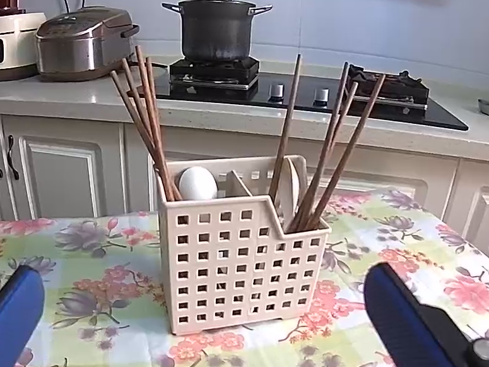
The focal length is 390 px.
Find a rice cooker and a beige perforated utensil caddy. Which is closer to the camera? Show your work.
Rice cooker: pixel (83, 45), depth ≈ 105.4 cm
Beige perforated utensil caddy: pixel (238, 269), depth ≈ 32.8 cm
Compare the depths: 32.8 < 105.4
Closer: beige perforated utensil caddy
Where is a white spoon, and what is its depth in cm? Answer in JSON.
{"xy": [198, 184], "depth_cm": 35.2}
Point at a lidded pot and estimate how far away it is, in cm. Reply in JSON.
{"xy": [216, 29], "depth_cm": 94.5}
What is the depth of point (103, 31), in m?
1.082
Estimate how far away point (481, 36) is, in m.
1.048
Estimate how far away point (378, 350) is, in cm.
31.8
